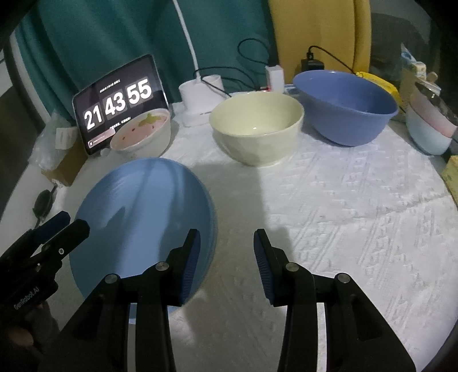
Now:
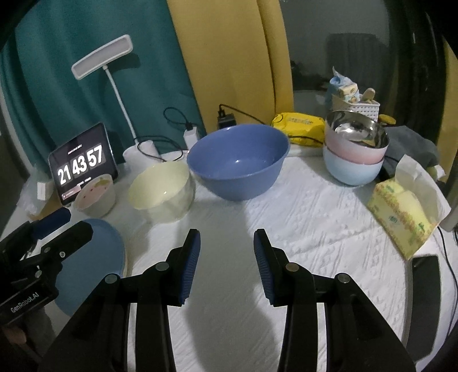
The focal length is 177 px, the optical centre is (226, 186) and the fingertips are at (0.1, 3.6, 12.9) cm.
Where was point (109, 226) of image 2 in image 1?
[173, 165]
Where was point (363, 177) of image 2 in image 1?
[438, 147]
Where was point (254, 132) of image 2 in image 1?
[353, 81]
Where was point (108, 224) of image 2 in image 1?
[172, 163]
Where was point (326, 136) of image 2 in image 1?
[414, 102]
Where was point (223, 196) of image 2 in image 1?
[331, 139]
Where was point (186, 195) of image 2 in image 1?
[292, 132]
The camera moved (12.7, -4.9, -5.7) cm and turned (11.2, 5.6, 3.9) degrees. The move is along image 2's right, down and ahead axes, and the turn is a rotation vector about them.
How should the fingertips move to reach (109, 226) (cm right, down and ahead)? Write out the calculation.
Match in image 1: (173, 165)
Lens distortion: too large to triangulate
Estimated depth: about 25.3 cm
Right of the camera: about -20.5 cm
Down from the camera: about 6.9 cm
Offset = (right, down, depth) - fingertips = (-20.5, 6.9, 25.3) - (0.1, 3.6, 12.9) = (-20.6, 3.3, 12.4) cm
Between the fingers? no
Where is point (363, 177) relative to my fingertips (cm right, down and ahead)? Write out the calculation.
Match in image 1: (438, 147)
Lens distortion: too large to triangulate
Estimated depth: about 21.7 cm
Right of the camera: about 21.5 cm
Down from the camera: about -1.5 cm
Offset = (right, down, depth) - fingertips = (21.5, -1.5, 21.7) - (0.1, 3.6, 12.9) = (21.4, -5.1, 8.8) cm
Between the fingers? no
